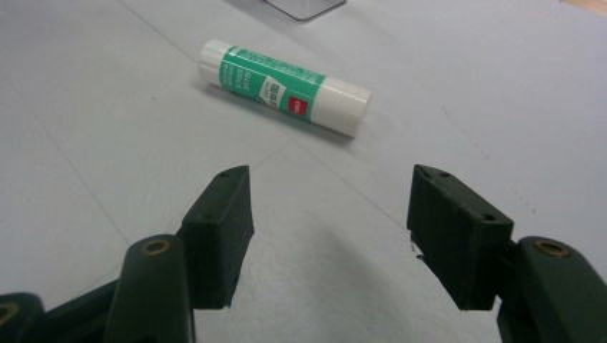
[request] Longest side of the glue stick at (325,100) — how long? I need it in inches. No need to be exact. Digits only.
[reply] 4
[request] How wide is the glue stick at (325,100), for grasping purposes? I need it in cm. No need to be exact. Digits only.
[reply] 2
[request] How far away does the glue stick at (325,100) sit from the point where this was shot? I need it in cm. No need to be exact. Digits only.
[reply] 16
